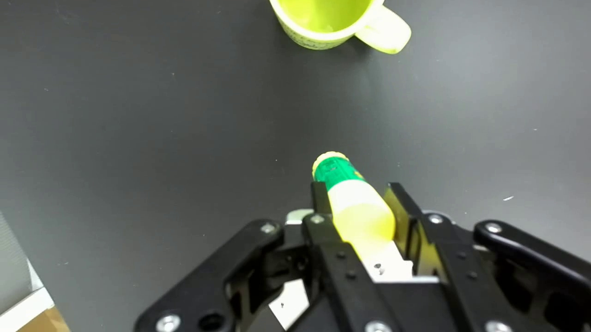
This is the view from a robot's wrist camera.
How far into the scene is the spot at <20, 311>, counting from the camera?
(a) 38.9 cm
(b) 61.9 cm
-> b
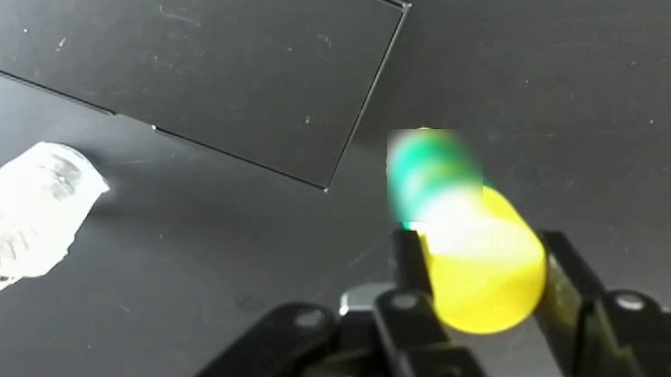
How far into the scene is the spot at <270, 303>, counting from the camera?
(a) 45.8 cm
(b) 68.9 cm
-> a
